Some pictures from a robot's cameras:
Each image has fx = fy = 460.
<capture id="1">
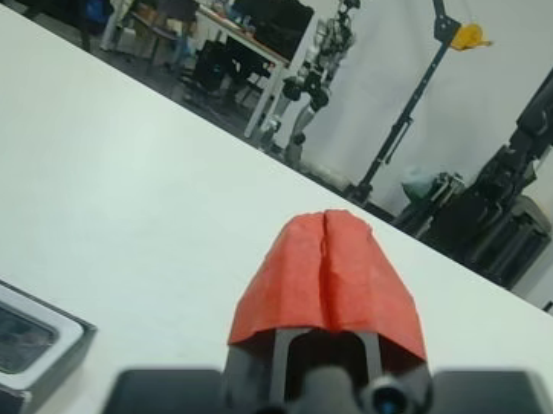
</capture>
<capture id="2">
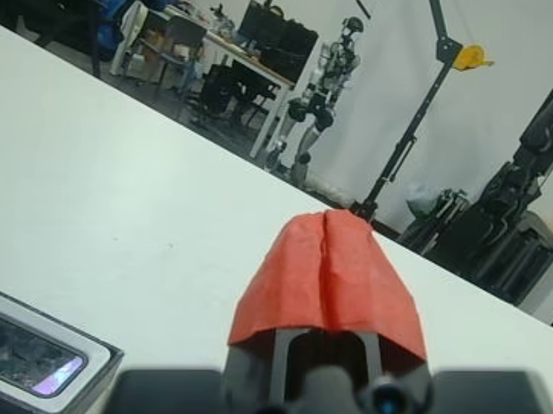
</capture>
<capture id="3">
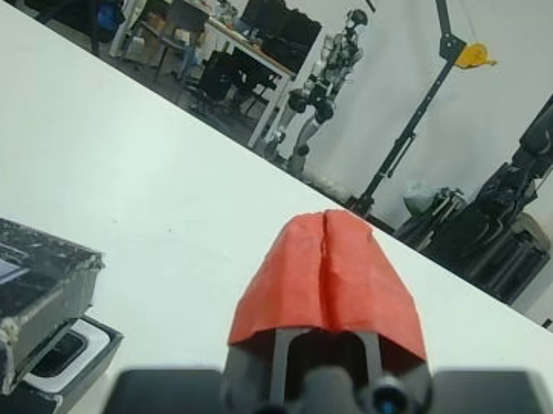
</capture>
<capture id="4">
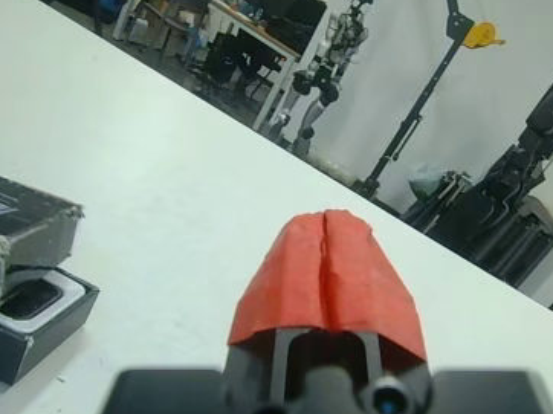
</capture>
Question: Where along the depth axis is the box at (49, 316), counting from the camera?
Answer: Around 0.17 meters

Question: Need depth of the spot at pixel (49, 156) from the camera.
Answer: Around 0.33 meters

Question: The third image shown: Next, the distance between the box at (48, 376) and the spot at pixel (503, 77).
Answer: Around 3.27 meters

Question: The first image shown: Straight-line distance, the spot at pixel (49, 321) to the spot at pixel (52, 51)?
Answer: Around 0.51 meters

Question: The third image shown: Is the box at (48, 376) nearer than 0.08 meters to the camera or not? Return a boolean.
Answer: False

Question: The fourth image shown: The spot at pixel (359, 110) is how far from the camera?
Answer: Around 3.20 meters

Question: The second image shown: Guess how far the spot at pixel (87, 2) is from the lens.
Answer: Around 2.63 meters

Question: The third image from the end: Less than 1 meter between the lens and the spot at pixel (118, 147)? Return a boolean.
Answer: True

